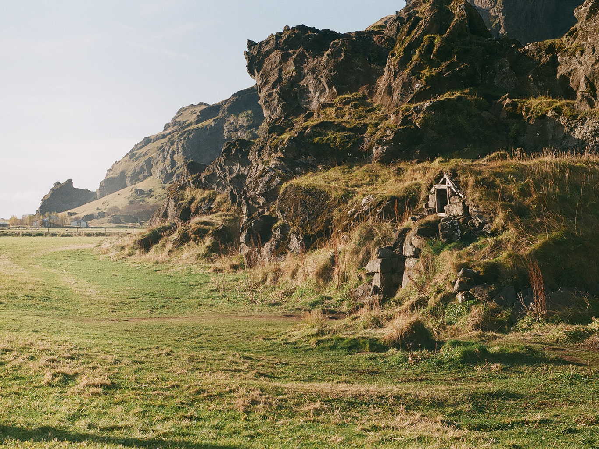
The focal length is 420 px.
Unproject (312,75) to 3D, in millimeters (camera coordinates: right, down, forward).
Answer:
(1505, -17390, 49351)

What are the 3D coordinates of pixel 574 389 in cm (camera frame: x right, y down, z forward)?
(643, 385, 972)

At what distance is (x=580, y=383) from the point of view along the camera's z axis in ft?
32.8

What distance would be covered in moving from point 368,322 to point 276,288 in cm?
964

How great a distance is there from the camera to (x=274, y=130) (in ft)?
153

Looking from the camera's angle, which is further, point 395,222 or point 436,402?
point 395,222

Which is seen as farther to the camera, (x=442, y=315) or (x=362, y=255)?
(x=362, y=255)

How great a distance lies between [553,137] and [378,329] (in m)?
19.1

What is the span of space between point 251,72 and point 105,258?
110ft

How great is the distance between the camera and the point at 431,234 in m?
20.2

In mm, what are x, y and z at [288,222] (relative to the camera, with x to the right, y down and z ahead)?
(-763, -116, 31218)

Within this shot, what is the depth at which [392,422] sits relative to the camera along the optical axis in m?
8.42

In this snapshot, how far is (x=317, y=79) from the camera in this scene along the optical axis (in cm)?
4859

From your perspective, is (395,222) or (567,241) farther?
(395,222)

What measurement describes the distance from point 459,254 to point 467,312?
138 inches

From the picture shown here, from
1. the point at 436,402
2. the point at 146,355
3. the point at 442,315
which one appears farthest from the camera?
the point at 442,315

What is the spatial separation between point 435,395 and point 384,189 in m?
18.8

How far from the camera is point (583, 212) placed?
18.1 meters

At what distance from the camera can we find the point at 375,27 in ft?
245

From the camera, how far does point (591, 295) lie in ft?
48.9

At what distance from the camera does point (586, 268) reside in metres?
15.8

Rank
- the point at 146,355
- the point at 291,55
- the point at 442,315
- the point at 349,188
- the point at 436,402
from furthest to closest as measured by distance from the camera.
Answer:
the point at 291,55
the point at 349,188
the point at 442,315
the point at 146,355
the point at 436,402

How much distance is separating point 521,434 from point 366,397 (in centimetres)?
329
